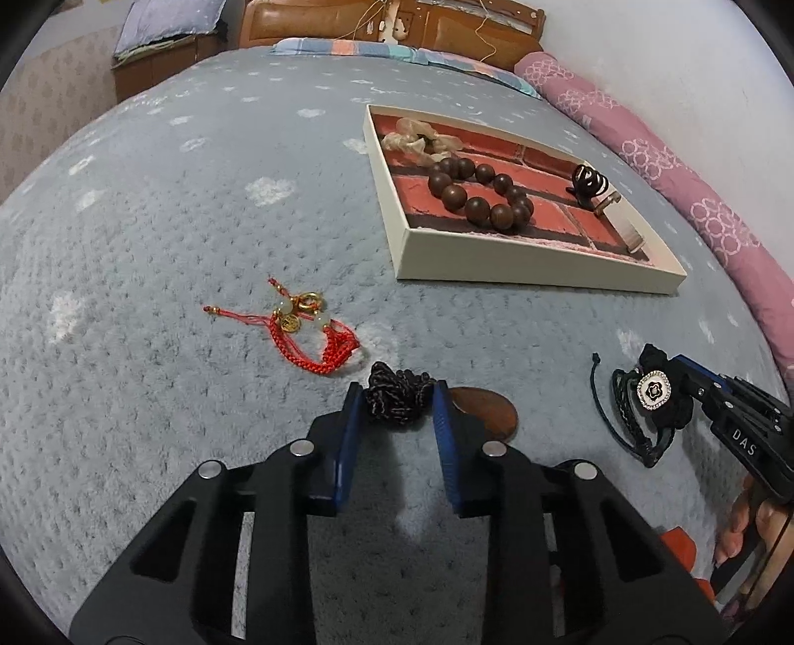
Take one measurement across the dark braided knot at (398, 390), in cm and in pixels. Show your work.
Physical size ≈ 2.2 cm
Endpoints: (391, 421), (404, 370)
Apparent size = √((404 - 391)² + (421 - 370)²) = 53 px
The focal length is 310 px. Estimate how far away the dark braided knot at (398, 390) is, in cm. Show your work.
Distance from the camera = focal length · physical size / apparent size = 310 · 2.2 / 53 = 12.9 cm
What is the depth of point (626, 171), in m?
0.584
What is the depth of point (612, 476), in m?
0.117
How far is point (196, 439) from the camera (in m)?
0.097
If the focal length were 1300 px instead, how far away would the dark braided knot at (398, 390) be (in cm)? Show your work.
Distance from the camera = focal length · physical size / apparent size = 1300 · 2.2 / 53 = 54.0 cm
